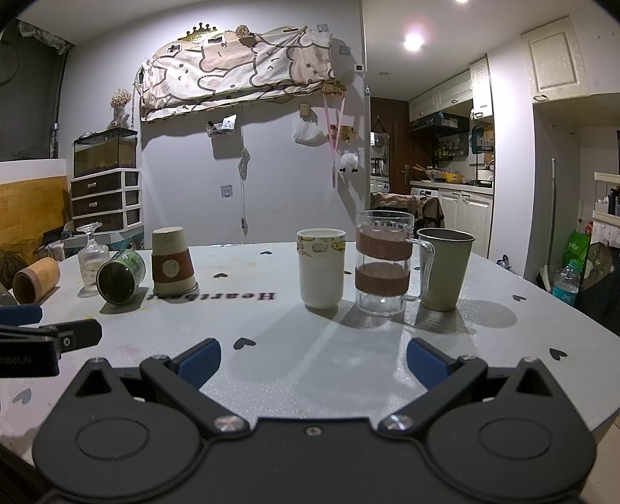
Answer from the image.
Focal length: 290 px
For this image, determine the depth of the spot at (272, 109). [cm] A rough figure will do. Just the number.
116
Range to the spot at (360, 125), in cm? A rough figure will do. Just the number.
121
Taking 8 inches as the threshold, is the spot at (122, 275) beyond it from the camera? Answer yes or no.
yes
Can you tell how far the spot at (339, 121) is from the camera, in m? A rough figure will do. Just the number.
1.19
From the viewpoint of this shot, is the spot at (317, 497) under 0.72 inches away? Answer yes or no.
no
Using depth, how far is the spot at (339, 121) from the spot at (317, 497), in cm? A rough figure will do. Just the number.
136
